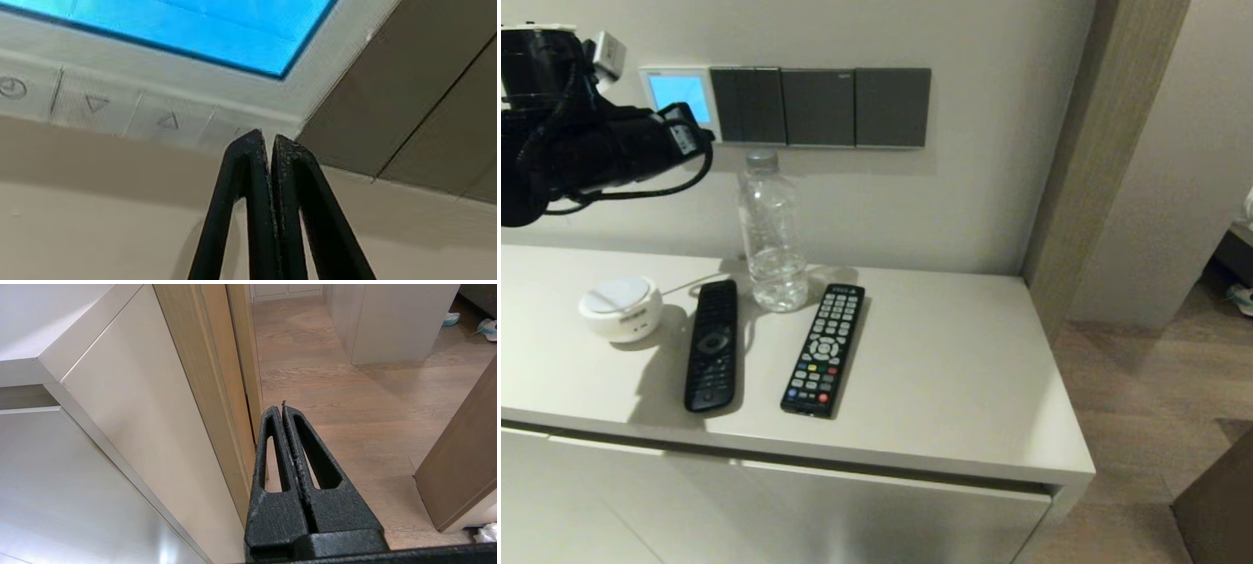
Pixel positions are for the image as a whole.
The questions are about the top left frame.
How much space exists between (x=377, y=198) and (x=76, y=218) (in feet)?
0.318

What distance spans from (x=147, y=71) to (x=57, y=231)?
0.285 feet

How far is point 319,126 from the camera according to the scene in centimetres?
13.9

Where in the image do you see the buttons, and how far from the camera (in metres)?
(53, 100), 0.116 metres

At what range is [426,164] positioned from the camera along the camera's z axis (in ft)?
0.510

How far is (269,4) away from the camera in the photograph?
0.108 metres

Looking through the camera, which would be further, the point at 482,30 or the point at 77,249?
the point at 77,249

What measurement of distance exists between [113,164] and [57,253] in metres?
0.050

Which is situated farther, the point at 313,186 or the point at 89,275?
the point at 89,275

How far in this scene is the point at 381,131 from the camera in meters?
0.143

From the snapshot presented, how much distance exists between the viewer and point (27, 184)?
160 millimetres

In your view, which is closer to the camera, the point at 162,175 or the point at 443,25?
the point at 443,25

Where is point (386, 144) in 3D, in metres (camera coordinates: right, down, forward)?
(0.035, 0.001, 0.147)

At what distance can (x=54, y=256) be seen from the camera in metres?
0.190

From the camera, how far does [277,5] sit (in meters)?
0.109

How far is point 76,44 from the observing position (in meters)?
0.108

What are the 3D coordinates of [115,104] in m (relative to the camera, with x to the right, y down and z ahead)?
(-0.028, -0.007, 0.120)
